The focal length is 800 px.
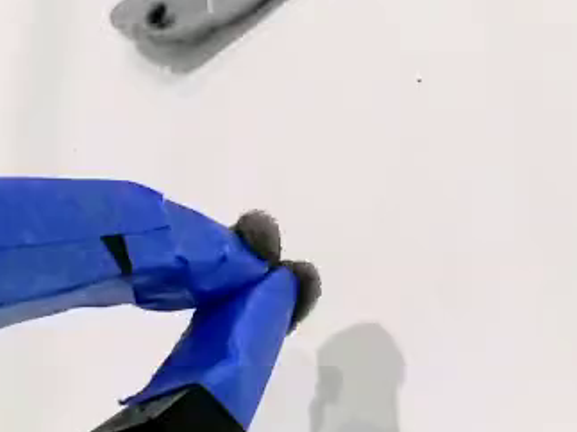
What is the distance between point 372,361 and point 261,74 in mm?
86

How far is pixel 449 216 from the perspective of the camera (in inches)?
5.98

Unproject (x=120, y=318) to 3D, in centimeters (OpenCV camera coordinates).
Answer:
(-4.3, 2.6, 21.3)

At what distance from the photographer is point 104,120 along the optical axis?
256 millimetres

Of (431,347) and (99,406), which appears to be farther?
(99,406)

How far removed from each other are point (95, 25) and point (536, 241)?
0.20m

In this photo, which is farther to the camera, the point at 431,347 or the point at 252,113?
the point at 252,113

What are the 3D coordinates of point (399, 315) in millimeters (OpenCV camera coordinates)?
(21, 19, 154)

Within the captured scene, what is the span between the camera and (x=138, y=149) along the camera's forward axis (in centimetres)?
23.6

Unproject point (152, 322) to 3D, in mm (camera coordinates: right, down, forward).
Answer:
(-33, 26, 203)

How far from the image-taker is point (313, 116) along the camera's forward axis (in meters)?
0.19

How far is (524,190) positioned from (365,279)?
0.04 metres

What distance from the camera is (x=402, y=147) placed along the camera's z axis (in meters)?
0.17

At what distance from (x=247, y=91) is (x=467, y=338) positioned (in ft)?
0.31

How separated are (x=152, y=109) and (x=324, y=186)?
81mm

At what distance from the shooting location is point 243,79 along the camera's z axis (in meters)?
0.21

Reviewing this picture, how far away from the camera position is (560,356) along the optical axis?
12.9cm

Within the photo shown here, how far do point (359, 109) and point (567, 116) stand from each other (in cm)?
5.1

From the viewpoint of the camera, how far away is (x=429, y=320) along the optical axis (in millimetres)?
149

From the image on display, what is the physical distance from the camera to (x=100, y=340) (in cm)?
21.5
